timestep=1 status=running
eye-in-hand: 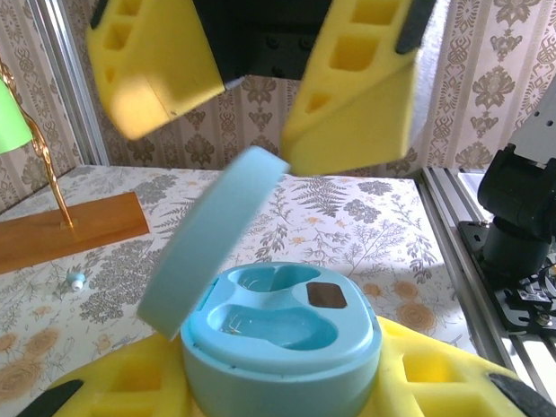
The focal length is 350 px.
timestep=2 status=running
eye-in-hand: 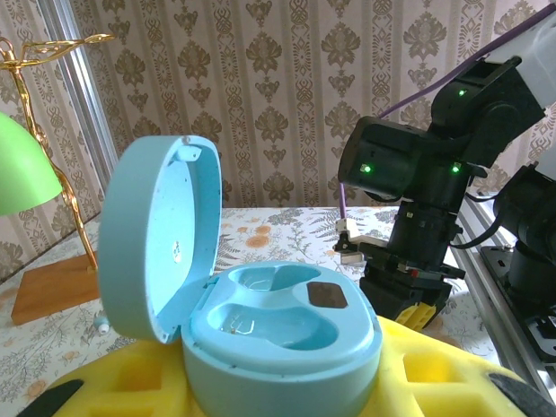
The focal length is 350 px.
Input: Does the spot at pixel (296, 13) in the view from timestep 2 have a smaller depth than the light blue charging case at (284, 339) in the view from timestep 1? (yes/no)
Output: no
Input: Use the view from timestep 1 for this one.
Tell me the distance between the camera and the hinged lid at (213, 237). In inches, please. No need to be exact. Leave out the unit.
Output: 2
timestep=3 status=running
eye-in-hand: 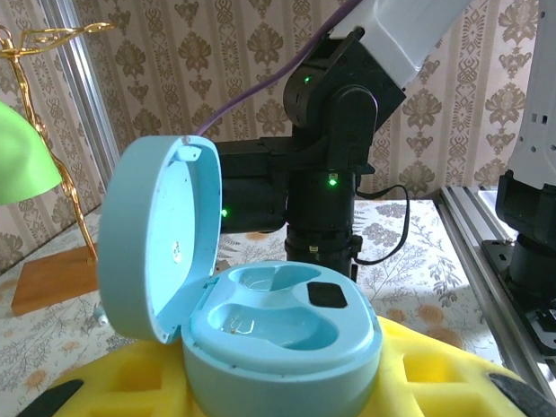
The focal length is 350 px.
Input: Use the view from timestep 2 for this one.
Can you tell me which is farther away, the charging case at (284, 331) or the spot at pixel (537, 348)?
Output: spot at pixel (537, 348)
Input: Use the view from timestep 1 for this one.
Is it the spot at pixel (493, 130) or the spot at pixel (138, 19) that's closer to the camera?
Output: spot at pixel (138, 19)
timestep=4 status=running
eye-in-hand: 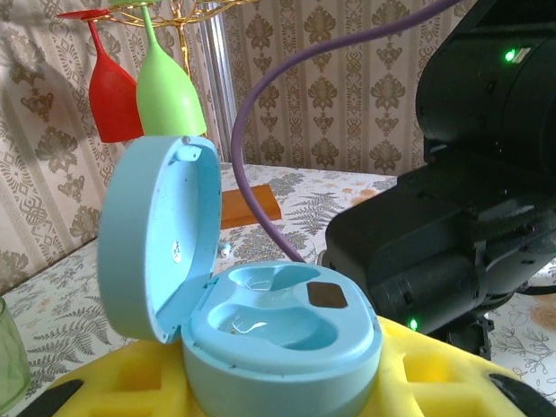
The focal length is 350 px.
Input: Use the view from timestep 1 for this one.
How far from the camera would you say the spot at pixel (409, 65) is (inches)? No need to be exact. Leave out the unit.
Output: 3
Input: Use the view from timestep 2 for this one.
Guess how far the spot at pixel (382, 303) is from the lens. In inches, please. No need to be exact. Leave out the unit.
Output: 14
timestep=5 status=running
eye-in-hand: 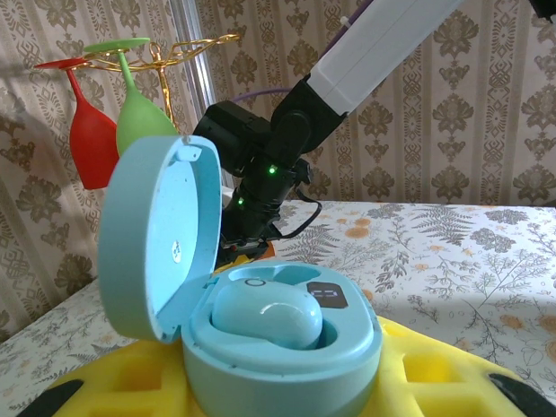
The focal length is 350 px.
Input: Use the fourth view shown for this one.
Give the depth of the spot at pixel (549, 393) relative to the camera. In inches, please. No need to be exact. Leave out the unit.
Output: 11
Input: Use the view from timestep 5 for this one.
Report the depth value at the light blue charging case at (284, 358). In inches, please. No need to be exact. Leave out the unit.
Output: 2
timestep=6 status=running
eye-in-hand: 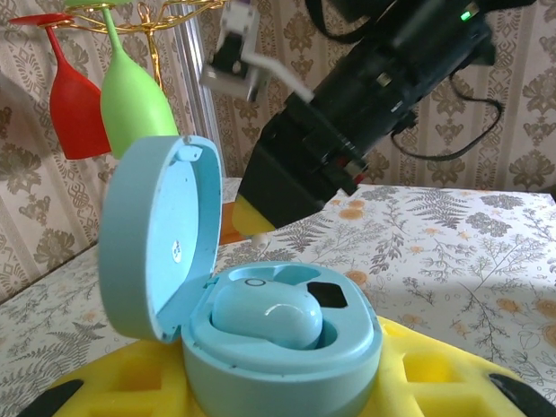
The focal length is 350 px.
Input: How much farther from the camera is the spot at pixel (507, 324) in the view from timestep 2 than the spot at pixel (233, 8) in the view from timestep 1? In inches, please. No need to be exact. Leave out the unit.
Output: 9
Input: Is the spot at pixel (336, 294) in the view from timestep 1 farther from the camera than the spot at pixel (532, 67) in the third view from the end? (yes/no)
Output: no
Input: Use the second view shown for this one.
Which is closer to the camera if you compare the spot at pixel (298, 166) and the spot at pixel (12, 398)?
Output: spot at pixel (12, 398)
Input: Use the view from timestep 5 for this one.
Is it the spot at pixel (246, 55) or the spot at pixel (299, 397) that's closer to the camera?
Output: spot at pixel (299, 397)
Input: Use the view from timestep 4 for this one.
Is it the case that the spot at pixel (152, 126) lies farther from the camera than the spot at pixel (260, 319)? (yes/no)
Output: yes
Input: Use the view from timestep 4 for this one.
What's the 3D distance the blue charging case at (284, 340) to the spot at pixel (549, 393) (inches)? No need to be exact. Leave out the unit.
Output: 13
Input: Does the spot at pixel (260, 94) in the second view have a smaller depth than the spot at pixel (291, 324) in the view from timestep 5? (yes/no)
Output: no
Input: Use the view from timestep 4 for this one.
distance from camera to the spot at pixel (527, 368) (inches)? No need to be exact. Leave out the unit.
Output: 12
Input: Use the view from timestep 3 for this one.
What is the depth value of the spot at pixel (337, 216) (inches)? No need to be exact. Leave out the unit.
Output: 11
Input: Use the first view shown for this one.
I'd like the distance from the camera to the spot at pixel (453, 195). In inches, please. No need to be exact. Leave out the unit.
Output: 24
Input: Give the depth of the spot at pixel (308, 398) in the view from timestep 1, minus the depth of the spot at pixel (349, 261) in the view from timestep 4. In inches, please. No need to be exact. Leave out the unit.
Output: -4
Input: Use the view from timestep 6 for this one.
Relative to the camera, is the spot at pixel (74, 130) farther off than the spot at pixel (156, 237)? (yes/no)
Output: yes
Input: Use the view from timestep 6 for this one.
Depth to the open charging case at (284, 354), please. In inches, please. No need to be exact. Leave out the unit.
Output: 2
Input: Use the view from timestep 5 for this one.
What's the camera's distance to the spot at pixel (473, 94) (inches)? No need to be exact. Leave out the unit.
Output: 24
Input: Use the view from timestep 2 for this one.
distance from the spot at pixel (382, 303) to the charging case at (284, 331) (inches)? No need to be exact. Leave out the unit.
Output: 12
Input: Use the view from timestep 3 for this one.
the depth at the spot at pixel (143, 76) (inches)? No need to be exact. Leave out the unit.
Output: 28
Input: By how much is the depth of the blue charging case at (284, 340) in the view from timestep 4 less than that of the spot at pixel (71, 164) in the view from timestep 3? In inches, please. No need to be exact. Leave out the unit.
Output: 26
